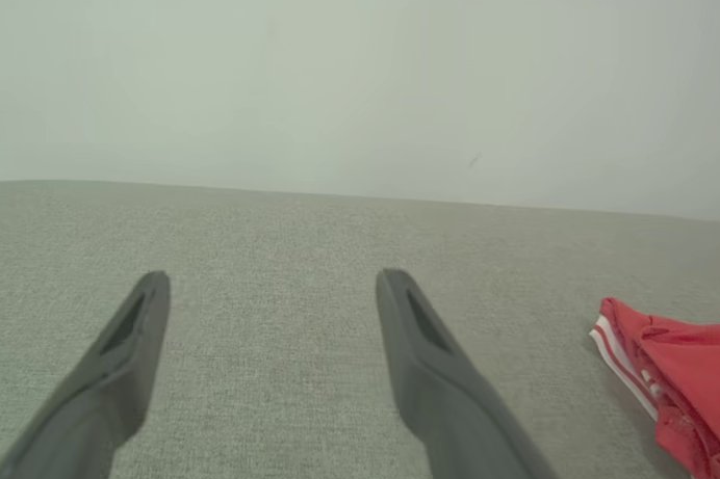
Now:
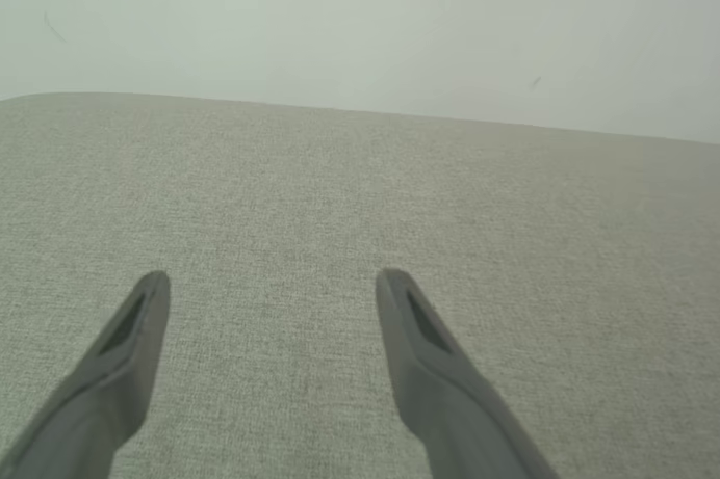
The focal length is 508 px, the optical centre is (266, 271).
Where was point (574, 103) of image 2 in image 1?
[513, 153]
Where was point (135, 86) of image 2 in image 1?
[91, 156]
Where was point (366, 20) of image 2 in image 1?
[312, 85]
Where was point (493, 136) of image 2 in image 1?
[439, 195]
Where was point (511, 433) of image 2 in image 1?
on the gripper
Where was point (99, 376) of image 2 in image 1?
on the gripper
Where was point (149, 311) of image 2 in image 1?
on the gripper
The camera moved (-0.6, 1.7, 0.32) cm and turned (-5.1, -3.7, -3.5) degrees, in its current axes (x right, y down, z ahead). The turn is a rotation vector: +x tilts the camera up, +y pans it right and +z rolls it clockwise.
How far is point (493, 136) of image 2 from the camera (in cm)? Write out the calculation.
Same point in image 1: (439, 195)
Lens distortion: small
Corrected for the turn = (439, 195) rotated by (5.1, 3.7, 3.5) degrees = (486, 158)
Disparity in y = 158 − 136 = 22 px
Pixels from centre = 158 − 271 = -113 px
Depth = (focal length × move down − pixels from centre × move ahead) ÷ disparity = (508 × 1.7 − (-113) × 0.32) ÷ 22 = (863.6 − (-36.16)) ÷ 22 = 899.76 ÷ 22 = 40.9 cm
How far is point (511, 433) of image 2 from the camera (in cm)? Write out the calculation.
Same point in image 1: it moves with the camera, so can't triangulate
Depth by eye ≈ 7.0 cm
